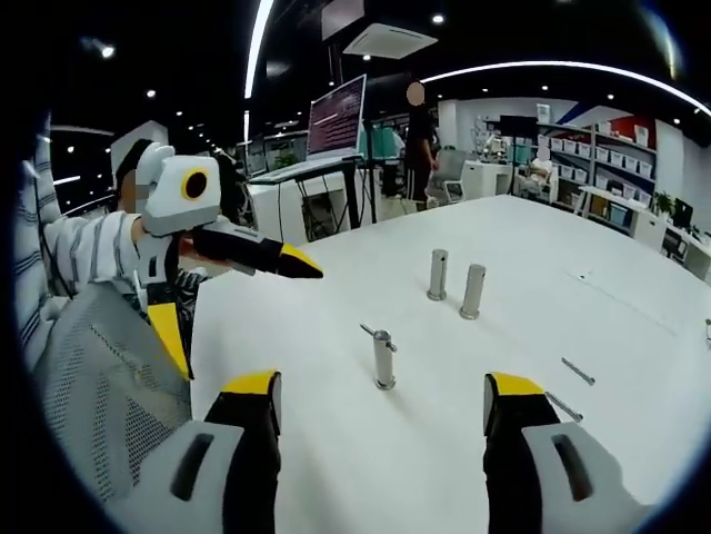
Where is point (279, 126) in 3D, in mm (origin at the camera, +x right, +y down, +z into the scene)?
(-2114, -3351, 4378)

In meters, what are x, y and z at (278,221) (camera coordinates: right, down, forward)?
(-0.781, -0.420, 1.844)

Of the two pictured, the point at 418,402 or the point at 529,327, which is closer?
the point at 418,402

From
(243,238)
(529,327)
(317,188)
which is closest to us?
(243,238)

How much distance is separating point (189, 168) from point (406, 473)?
28.1 centimetres

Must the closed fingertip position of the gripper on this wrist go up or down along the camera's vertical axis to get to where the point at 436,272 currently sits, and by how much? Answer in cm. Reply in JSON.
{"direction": "up", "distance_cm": 6.2}

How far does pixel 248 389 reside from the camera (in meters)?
0.112

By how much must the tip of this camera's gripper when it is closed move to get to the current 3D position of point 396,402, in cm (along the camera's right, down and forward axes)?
(1.7, 4.9, 5.4)

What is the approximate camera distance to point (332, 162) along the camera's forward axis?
1.737 feet

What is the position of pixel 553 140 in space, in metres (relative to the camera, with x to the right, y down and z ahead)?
(3.794, -2.726, 3.203)

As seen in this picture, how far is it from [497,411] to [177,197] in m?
0.259

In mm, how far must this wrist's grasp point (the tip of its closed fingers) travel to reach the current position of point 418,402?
79

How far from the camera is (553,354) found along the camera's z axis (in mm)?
188

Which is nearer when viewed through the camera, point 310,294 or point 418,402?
point 418,402

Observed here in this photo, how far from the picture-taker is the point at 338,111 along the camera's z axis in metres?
0.587

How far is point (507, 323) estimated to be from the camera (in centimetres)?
24.5

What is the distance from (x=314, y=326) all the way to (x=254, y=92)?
16.770 ft

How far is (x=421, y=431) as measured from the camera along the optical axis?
0.152 m

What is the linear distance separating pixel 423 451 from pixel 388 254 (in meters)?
0.341

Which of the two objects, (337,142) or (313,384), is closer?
(313,384)

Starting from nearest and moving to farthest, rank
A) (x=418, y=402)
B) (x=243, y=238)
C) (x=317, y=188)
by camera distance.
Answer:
(x=418, y=402), (x=243, y=238), (x=317, y=188)

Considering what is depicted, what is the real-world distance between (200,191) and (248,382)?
0.505 feet

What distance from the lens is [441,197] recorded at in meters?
2.267

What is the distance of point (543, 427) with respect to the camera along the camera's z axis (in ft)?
0.221

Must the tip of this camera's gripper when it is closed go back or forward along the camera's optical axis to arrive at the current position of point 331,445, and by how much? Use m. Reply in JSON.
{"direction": "forward", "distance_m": 0.020}

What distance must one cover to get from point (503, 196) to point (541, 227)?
425 mm

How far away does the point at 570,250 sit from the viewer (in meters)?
0.393
